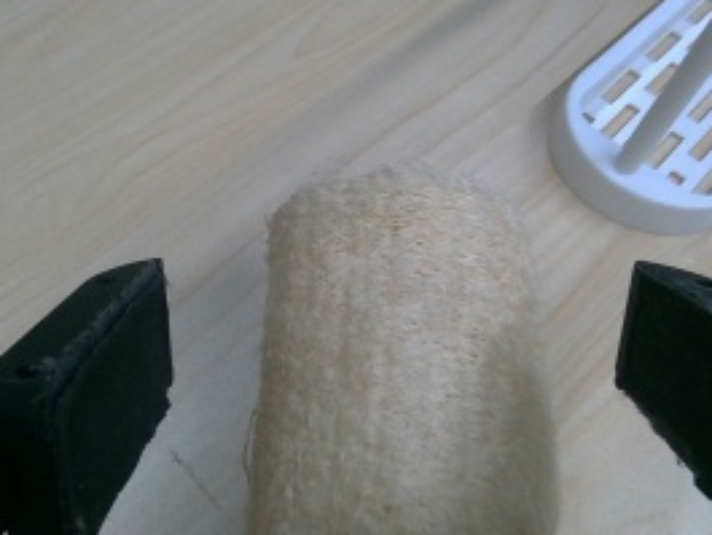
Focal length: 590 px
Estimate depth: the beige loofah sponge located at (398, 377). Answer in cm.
10.2 cm
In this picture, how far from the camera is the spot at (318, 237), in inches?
4.7 in
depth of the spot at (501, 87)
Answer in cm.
21.7 cm
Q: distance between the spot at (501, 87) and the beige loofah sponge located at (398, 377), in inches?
5.9 in
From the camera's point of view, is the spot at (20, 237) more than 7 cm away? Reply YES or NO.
YES
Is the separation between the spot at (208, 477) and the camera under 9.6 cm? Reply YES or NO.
NO
